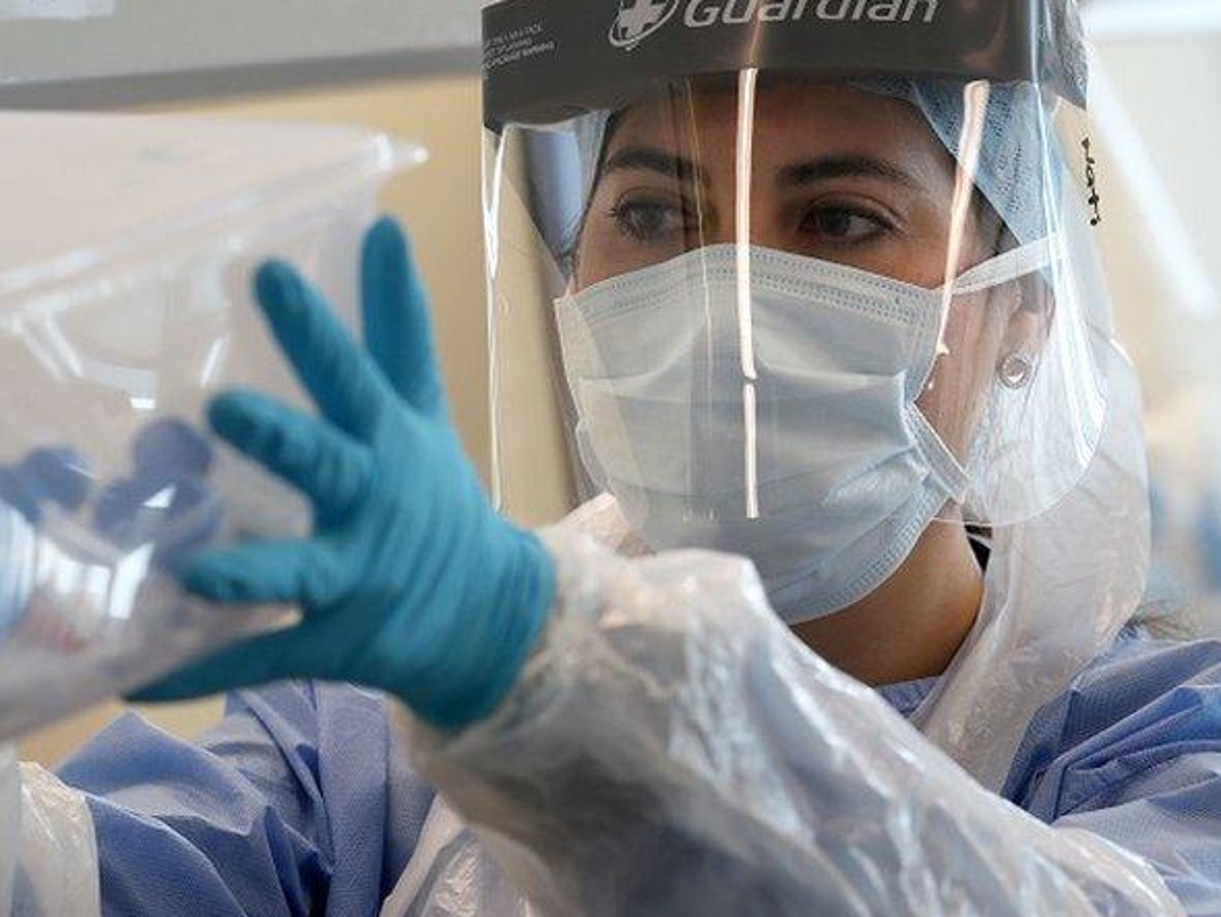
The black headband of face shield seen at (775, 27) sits 1103mm from the camera.
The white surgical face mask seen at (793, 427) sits 1085mm from the camera.
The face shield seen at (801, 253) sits 1108mm from the camera.
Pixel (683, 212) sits 1130mm from the camera.
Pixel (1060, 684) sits 1095mm from the camera.
